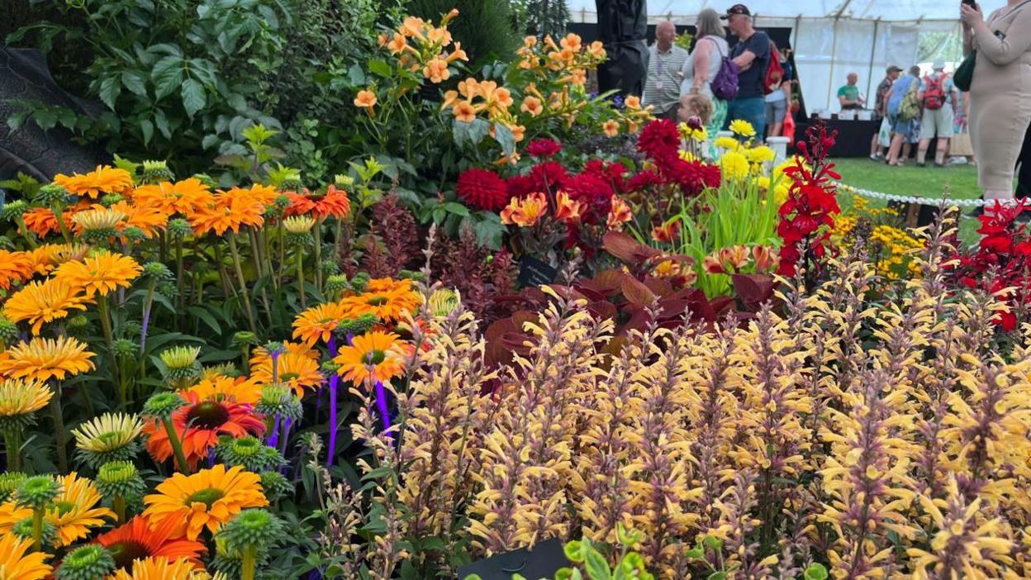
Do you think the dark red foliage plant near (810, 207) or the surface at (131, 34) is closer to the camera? the dark red foliage plant near (810, 207)
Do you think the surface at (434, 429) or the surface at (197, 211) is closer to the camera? the surface at (434, 429)
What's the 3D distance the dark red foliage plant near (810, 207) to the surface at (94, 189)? 2.79 meters
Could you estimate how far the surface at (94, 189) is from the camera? 4.27 meters
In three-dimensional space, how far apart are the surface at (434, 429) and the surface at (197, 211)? 1.35 meters
